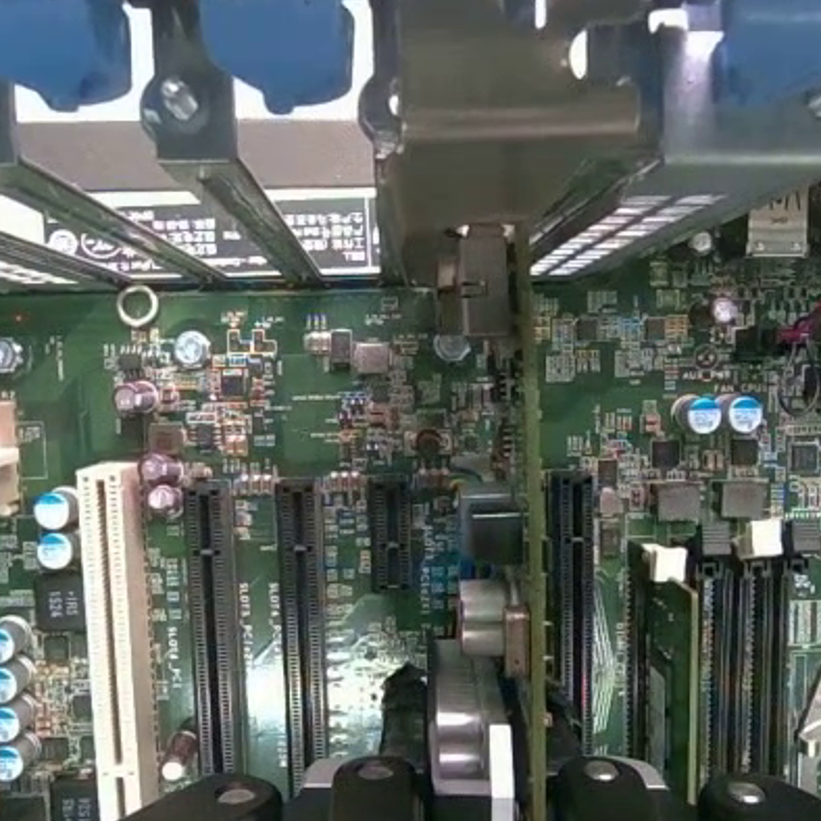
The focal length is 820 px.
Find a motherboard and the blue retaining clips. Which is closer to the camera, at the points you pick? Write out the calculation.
Motherboard: at (765, 461), depth: about 19.2 cm
Blue retaining clips: at (265, 23), depth: about 6.5 cm
Compare the depths: 6.5 < 19.2
Closer to the camera: blue retaining clips
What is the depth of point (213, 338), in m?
0.183
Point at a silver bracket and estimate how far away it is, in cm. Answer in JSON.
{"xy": [515, 109], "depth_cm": 7.4}
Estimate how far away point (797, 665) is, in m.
0.197
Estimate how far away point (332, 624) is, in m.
0.189
